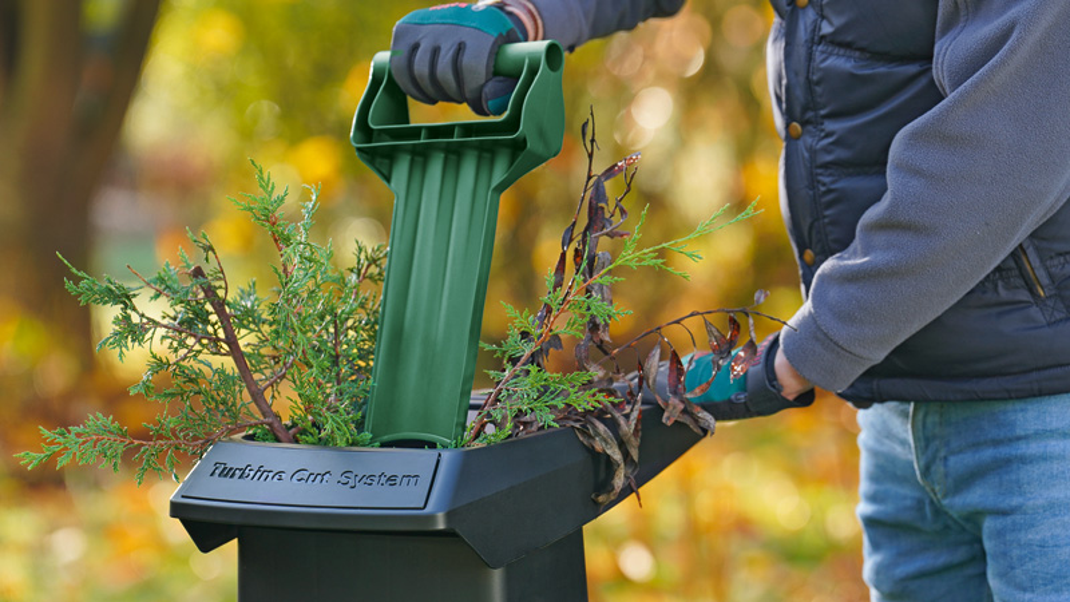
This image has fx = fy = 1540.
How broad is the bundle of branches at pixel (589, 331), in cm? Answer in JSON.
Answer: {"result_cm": 20}
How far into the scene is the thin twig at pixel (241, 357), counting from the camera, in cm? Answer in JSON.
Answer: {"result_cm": 123}
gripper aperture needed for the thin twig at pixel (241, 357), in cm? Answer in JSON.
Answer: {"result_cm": 1}
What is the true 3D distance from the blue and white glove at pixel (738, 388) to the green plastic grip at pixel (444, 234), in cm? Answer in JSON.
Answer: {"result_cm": 30}
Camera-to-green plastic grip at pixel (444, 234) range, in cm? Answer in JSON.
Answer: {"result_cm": 126}
